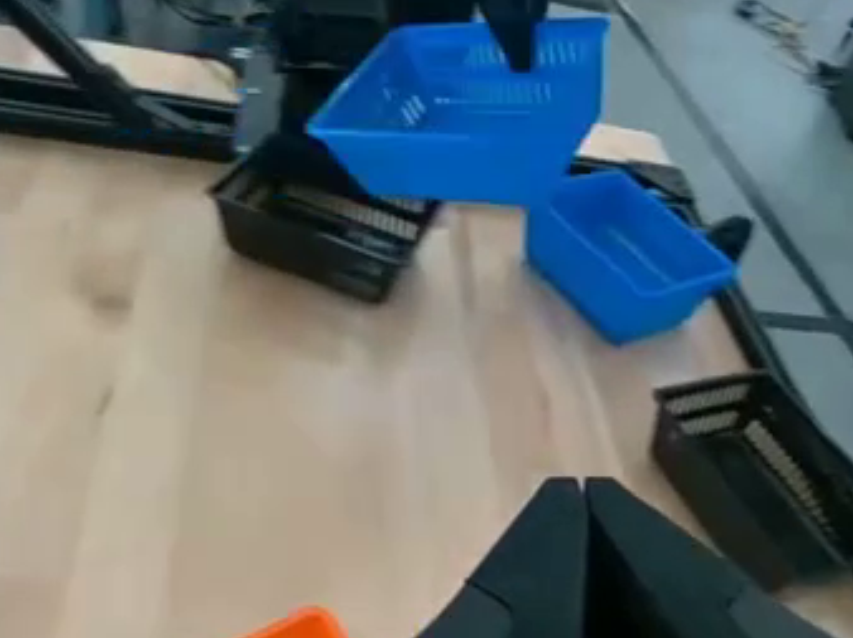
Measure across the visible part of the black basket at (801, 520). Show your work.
Real size: about 16.4 cm
Edges: (674, 386), (845, 568)
Apparent size = sqrt((845 - 674)^2 + (568 - 386)^2) = 250 px
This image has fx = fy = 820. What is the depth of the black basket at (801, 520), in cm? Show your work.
Distance from the camera = focal length * real size / apparent size = 820 * 16.4 / 250 = 53.8 cm
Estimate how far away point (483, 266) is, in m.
0.686
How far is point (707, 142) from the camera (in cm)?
312.1
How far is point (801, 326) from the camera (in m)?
2.361
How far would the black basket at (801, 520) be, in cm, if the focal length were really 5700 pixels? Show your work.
Distance from the camera = focal length * real size / apparent size = 5700 * 16.4 / 250 = 373.9 cm
